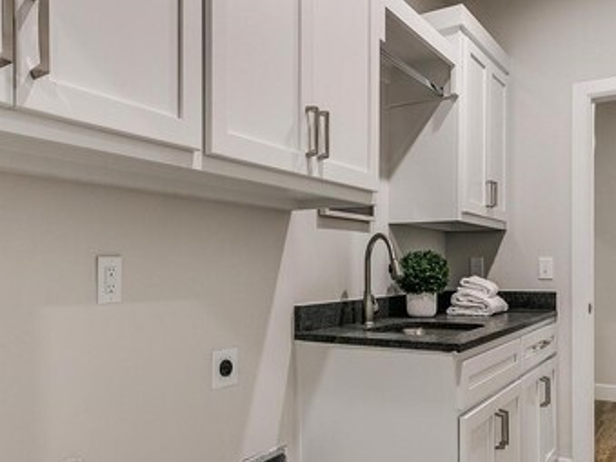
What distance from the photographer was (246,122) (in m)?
1.30

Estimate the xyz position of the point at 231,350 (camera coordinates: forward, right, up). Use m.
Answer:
(1.70, -0.22, -0.37)

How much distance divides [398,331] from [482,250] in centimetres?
129

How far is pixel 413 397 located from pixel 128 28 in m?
1.25

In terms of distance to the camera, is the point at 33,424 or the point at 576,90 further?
the point at 576,90

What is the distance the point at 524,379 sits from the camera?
214cm

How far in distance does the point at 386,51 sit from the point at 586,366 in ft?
6.14

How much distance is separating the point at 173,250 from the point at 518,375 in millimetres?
1445

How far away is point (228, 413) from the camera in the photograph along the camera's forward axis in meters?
1.69

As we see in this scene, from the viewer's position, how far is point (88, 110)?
99 cm

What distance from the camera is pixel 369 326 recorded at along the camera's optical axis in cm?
208

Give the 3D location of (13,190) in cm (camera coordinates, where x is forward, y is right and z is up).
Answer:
(125, -61, 8)

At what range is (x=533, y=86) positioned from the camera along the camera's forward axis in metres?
2.87

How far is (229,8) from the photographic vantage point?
127 centimetres

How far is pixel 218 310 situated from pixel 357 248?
31.9 inches

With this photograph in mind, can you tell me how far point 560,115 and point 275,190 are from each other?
1.99m

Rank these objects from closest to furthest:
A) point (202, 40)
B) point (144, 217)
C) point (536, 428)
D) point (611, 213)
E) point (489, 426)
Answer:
point (202, 40) < point (144, 217) < point (489, 426) < point (536, 428) < point (611, 213)

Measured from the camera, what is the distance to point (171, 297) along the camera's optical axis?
1549 millimetres

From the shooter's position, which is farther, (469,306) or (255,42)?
(469,306)

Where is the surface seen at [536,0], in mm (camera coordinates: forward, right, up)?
(2889, 1277, 1274)

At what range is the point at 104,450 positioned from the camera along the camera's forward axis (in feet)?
4.54

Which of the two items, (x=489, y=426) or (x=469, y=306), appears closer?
(x=489, y=426)

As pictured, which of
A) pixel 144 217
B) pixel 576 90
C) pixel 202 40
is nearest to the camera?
pixel 202 40
